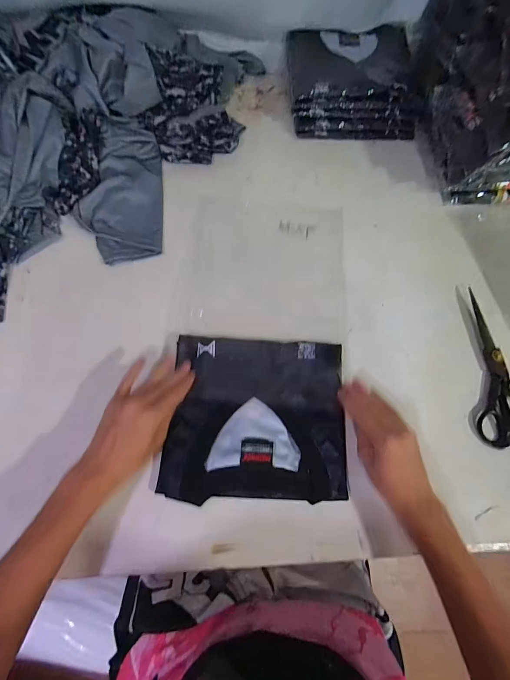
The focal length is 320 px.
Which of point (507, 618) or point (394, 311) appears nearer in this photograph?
point (507, 618)

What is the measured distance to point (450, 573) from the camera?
0.322m

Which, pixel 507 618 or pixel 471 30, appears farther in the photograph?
pixel 471 30

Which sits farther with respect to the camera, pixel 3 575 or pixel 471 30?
pixel 471 30

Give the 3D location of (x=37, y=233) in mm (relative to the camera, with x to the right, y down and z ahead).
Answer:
(-351, -172, 516)

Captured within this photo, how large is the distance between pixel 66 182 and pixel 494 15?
687 millimetres

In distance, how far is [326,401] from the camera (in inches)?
16.76

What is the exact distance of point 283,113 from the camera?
25.92 inches

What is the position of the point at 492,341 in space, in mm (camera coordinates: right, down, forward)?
(357, 3, 481)

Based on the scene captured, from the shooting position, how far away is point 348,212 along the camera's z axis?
0.572 meters

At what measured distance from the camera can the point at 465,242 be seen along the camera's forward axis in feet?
1.825

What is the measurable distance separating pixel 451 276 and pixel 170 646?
654 mm

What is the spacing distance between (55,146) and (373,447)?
65.0 cm

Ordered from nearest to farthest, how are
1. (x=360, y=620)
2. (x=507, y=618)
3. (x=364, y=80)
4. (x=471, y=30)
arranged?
(x=507, y=618), (x=360, y=620), (x=471, y=30), (x=364, y=80)

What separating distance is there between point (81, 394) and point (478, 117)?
0.711 m

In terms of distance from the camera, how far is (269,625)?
15.52 inches

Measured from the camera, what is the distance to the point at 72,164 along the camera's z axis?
513 millimetres

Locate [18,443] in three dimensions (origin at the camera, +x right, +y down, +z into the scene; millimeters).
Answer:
(-309, 136, 419)

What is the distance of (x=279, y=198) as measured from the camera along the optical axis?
1.878 feet

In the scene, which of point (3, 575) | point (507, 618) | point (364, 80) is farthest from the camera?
point (364, 80)

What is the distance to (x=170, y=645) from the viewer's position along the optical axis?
0.382 m

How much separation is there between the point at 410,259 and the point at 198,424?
0.436 metres

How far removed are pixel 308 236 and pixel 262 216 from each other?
0.089 meters
